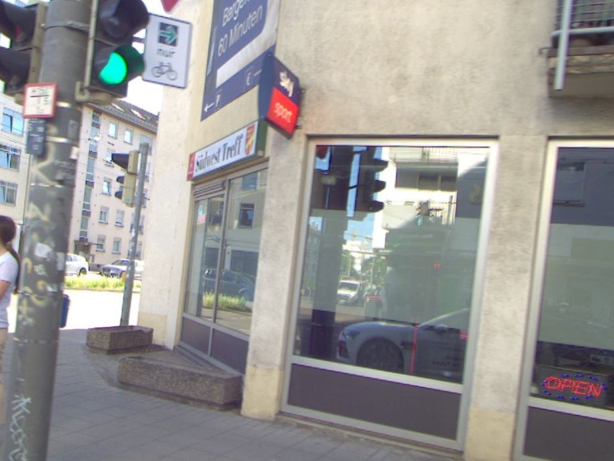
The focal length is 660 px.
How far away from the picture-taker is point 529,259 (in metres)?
5.59

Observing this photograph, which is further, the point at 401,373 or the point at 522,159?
the point at 401,373

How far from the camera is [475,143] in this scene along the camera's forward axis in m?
5.89

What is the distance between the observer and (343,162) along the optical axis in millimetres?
7306

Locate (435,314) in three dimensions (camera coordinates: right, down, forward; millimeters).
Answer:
(1076, 704, 5894)

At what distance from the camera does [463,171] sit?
6.40 m

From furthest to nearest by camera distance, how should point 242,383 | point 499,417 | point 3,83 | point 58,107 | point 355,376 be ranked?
1. point 242,383
2. point 355,376
3. point 499,417
4. point 3,83
5. point 58,107

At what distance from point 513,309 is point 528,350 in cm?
33

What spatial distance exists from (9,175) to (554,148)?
172 feet

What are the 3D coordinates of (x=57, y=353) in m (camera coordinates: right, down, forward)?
(-1.50, 0.71, 3.75)

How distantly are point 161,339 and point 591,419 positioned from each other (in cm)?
728

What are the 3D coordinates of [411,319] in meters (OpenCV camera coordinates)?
(0.89, 0.76, 5.95)

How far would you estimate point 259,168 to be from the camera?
8.00 metres

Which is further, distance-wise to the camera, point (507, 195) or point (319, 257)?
point (319, 257)

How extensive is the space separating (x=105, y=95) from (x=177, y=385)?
11.6ft

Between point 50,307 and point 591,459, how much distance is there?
4170mm

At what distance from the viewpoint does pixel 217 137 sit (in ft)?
31.3

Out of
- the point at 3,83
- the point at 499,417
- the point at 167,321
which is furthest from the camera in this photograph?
the point at 167,321

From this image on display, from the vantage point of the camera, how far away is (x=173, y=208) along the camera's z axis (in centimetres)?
1113

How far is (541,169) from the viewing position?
5.60 m

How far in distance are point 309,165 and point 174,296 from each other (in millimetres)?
5233

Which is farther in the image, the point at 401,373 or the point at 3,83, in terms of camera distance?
the point at 401,373

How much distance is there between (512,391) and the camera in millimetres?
5497
